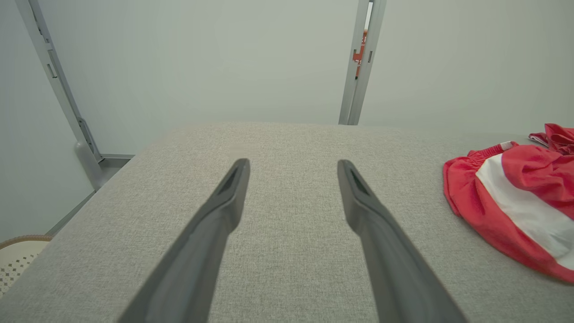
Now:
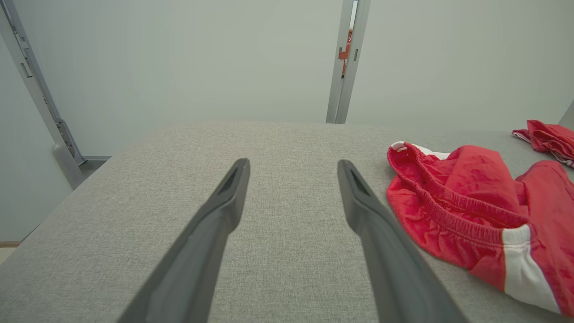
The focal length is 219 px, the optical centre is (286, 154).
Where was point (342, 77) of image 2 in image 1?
[356, 78]
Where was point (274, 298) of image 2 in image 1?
[302, 292]
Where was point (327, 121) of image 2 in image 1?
[340, 122]
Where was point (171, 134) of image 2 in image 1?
[191, 134]
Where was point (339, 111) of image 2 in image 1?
[352, 112]
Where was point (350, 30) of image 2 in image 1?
[365, 32]
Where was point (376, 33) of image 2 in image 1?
[391, 35]
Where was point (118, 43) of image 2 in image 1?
[137, 45]
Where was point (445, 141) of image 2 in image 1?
[461, 144]
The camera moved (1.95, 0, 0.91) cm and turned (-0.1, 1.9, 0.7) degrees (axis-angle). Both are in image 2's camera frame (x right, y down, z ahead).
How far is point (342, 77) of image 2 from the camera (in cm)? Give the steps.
Same point in image 1: (356, 78)
Lens distortion: small
Without the rotation = (356, 78) rotated by (0.1, -1.9, -0.7) degrees = (347, 78)
Shift in x = 347 - 342 = 5 px, too small to triangulate
Depth by eye ≈ 74.7 cm
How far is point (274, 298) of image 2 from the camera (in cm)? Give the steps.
Same point in image 1: (302, 292)
Lens distortion: small
Without the rotation = (302, 292) rotated by (0.1, -1.9, -0.7) degrees = (296, 291)
Shift in x = 296 - 274 = 22 px
Pixels from centre = 296 - 286 = 10 px
Depth = (focal length * move right - pixels from centre * move ahead) / shift = (219 * 1.95 - 10 * 0.91) / 22 = (427.05 - 9.1) / 22 = 417.95 / 22 = 19.0 cm
